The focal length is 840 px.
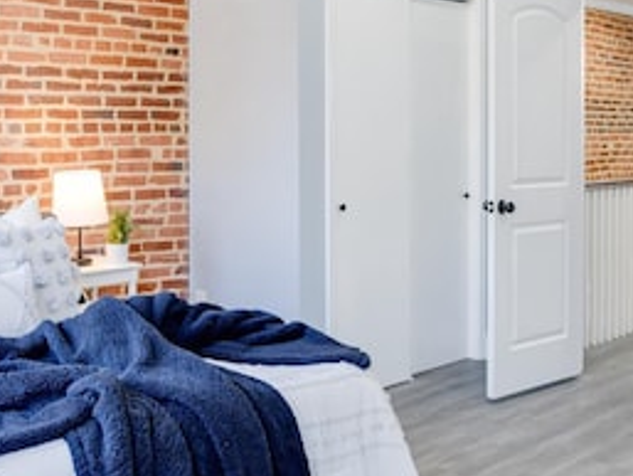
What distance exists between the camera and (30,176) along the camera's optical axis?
3.82 metres

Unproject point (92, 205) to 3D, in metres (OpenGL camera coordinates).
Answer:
(-1.03, 0.14, -3.74)

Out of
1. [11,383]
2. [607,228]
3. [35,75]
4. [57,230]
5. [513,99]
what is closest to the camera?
[11,383]

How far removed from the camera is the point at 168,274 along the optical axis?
177 inches

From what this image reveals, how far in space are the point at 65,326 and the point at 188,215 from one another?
2.23 m

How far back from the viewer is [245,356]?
8.08ft

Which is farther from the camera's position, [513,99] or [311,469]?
[513,99]

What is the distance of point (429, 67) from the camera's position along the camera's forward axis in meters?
4.90

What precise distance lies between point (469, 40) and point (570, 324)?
1695 millimetres

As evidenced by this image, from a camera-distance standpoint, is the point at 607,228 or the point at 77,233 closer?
the point at 77,233

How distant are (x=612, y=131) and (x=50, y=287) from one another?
500 cm

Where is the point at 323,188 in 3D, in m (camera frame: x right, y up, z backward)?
(0.02, 0.25, -4.19)

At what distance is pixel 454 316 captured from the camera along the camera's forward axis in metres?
5.32

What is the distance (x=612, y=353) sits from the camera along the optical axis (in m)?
5.83

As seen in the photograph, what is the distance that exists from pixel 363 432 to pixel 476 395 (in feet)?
7.95

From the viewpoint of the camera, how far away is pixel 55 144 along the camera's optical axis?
12.9 feet

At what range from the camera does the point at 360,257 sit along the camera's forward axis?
14.7ft

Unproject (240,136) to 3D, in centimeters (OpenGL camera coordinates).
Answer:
(-40, 52, -428)

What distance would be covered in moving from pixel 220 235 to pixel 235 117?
630 mm

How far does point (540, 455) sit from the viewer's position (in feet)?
12.8

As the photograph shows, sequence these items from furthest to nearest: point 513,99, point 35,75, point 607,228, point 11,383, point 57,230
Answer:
point 607,228 > point 513,99 > point 35,75 > point 57,230 > point 11,383

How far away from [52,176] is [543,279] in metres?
2.70

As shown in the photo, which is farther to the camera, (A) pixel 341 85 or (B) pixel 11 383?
(A) pixel 341 85
